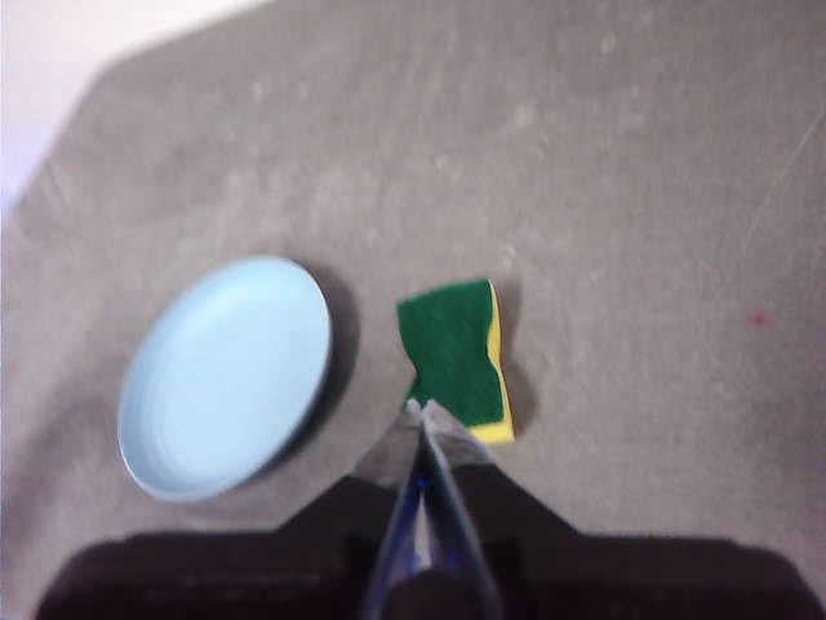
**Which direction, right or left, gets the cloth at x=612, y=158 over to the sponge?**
Left.

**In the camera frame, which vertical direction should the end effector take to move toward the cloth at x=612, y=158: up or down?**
Up.

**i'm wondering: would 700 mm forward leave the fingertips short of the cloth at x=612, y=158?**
No.

